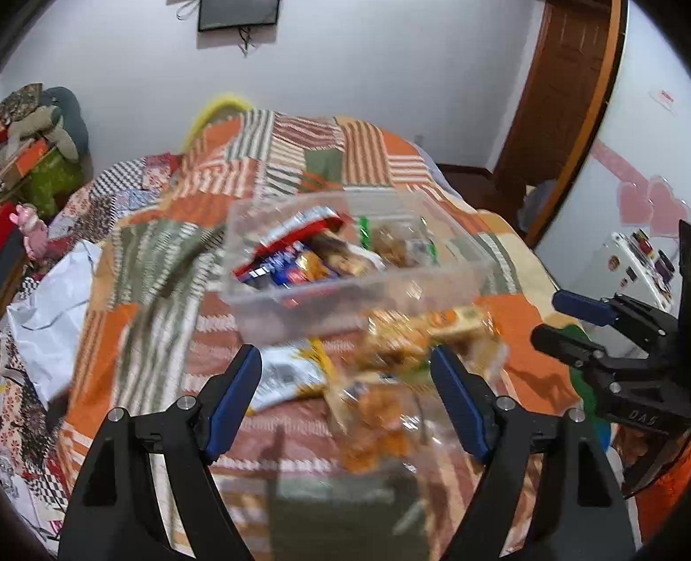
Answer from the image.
**Work out how far the surface at 207,361 is from the camera's viewpoint.**
0.230 metres

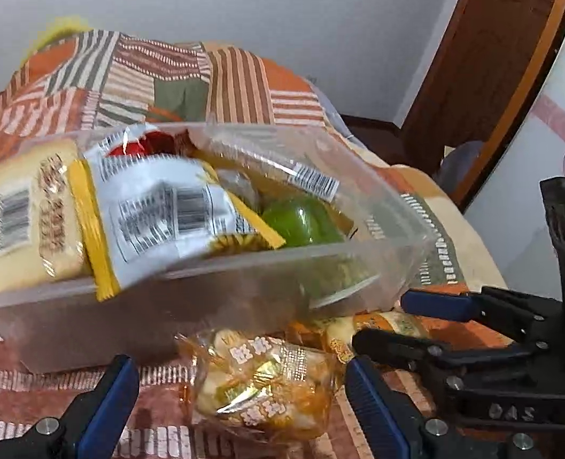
**Work out how far the surface at 495,232 is from the camera's viewpoint.**
1.151 metres

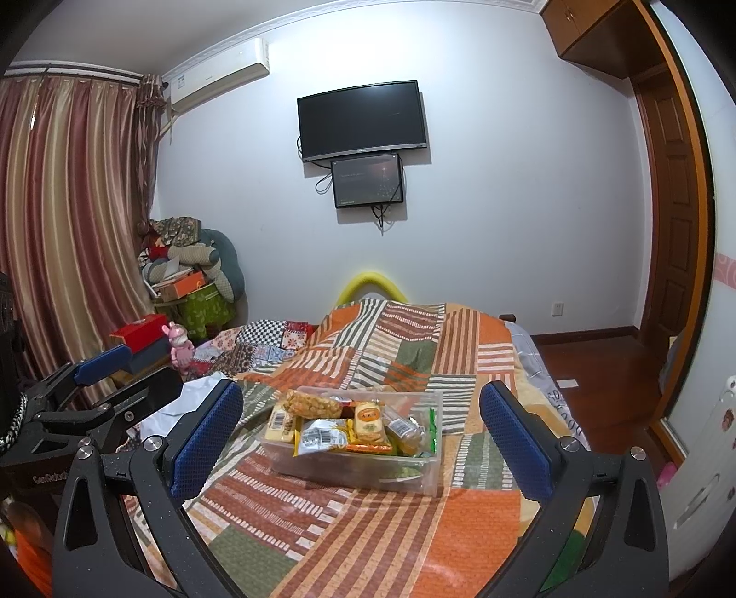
**Work out how far the surface at 472,81 is from the camera's viewpoint.**
1.221 metres

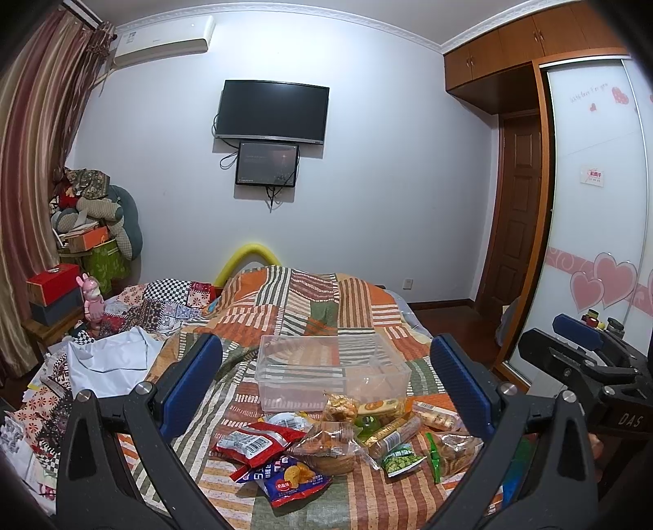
**Work out how far the surface at 288,303 is from the camera's viewpoint.**
0.798 metres

